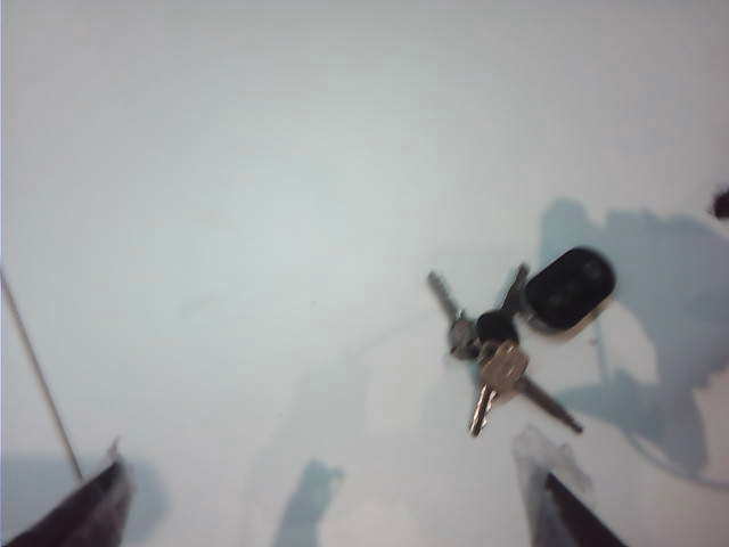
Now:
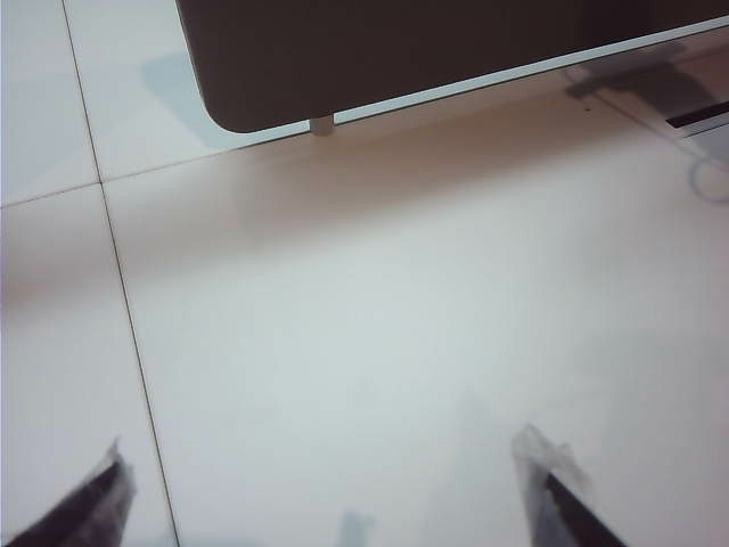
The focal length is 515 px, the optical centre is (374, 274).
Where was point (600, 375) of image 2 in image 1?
[412, 87]
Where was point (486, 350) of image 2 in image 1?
[309, 57]
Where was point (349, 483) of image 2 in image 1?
[157, 151]
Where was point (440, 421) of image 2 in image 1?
[256, 109]
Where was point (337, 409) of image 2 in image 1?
[146, 90]
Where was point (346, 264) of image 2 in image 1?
out of view
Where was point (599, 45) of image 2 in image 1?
out of view
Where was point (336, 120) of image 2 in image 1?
out of view
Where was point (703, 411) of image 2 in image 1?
[494, 121]
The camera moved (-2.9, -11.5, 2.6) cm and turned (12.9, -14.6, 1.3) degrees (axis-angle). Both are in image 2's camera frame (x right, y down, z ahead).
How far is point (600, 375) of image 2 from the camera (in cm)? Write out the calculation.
Same point in image 1: (412, 87)
Lens distortion: small
Without the rotation = (412, 87) rotated by (-12.9, 14.6, -1.3) degrees = (541, 202)
Disparity in y = 202 - 375 = -173 px
Pixels from centre = 202 - 274 = -72 px
Depth = (focal length * move down - pixels from centre * move ahead) / disparity = (515 * (-11.5) - (-72) * 2.6) / (-173) = (-5922.5 - (-187.2)) / (-173) = -5735.3 / (-173) = 33.2 cm
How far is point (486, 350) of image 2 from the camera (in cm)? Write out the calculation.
Same point in image 1: (309, 57)
Lens distortion: small
Without the rotation = (309, 57) rotated by (-12.9, 14.6, -1.3) degrees = (438, 184)
Disparity in y = 184 - 350 = -166 px
Pixels from centre = 184 - 274 = -90 px
Depth = (focal length * move down - pixels from centre * move ahead) / disparity = (515 * (-11.5) - (-90) * 2.6) / (-166) = (-5922.5 - (-234)) / (-166) = -5688.5 / (-166) = 34.3 cm
